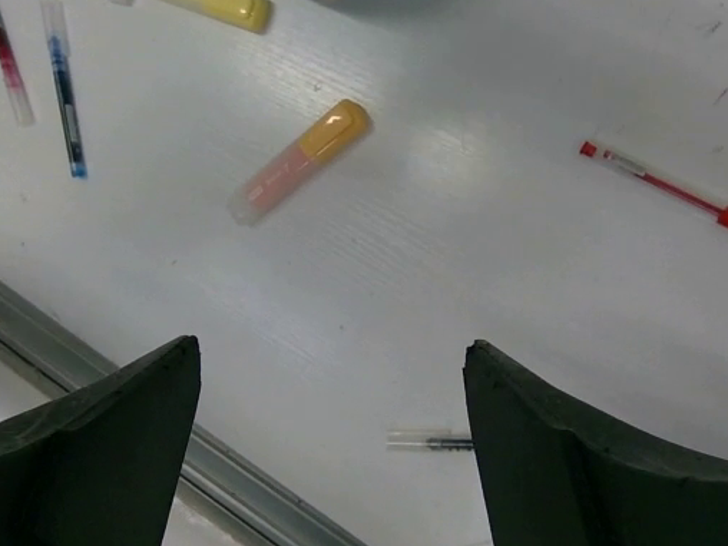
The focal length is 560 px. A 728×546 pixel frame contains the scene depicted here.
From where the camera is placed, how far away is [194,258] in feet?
1.422

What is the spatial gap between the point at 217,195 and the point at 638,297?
295 mm

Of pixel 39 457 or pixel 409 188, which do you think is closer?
pixel 39 457

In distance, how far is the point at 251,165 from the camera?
40.9 centimetres

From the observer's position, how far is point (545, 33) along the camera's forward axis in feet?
1.105

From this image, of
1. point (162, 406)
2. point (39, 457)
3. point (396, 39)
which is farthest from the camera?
point (396, 39)

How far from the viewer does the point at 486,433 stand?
125 mm

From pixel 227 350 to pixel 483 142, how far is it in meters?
0.243

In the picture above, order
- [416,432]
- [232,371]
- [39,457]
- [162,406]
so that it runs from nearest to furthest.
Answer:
[39,457]
[162,406]
[416,432]
[232,371]

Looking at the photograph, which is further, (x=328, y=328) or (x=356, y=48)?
(x=328, y=328)

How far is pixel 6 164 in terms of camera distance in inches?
19.09

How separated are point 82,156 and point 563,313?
0.390 meters

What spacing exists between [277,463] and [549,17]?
0.361 meters

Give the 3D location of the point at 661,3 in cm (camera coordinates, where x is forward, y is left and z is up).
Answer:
(31.6, -16.6, 15.1)

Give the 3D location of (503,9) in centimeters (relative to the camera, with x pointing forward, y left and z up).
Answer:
(34.2, -8.5, 16.0)

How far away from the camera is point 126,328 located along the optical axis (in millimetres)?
463

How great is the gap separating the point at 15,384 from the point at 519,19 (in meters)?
0.515

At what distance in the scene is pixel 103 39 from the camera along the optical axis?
437mm

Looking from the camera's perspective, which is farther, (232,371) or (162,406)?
(232,371)

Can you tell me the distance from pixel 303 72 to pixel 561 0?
0.169 m

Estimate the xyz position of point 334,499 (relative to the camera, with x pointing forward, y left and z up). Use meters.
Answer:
(0.420, 0.022, -0.170)

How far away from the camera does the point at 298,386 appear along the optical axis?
41.8 centimetres

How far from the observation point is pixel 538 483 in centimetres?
9.1
